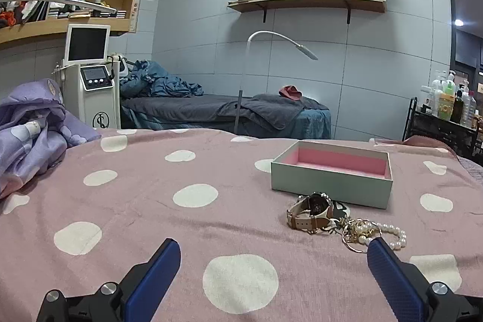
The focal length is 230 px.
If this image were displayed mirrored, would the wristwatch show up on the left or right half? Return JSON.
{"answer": "left"}
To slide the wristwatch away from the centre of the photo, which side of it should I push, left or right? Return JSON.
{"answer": "left"}
